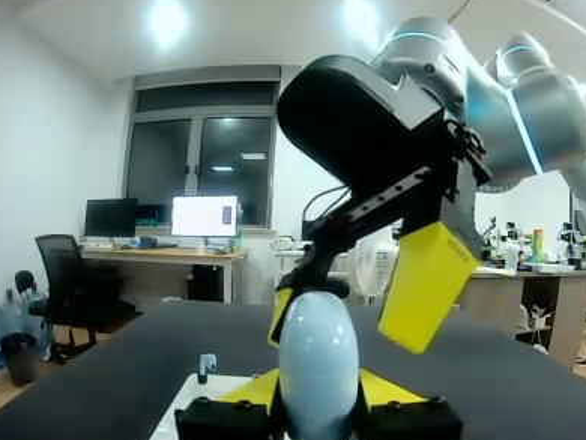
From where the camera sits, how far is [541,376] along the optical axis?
0.876 ft

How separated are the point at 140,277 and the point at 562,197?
165.23 inches

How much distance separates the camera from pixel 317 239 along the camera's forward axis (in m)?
0.21

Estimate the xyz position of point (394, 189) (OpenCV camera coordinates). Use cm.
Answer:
(5.7, -1.8, 17.2)

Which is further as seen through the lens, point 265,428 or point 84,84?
point 84,84

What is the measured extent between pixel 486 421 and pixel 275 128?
2819 mm

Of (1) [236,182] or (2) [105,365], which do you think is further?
(1) [236,182]

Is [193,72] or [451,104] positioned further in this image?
[193,72]

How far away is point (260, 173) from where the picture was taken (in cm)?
282.8

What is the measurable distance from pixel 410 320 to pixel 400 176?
9.8cm

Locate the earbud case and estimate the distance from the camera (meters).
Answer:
(319, 364), 0.086 meters

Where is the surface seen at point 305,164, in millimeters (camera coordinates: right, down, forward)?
(108, -488, 2745)

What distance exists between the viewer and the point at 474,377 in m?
0.30

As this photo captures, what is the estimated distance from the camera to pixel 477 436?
18.7cm

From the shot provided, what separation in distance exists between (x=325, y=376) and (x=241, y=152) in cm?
289.9

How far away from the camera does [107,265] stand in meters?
2.12

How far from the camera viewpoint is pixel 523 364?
1.026ft

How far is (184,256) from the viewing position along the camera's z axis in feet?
5.97
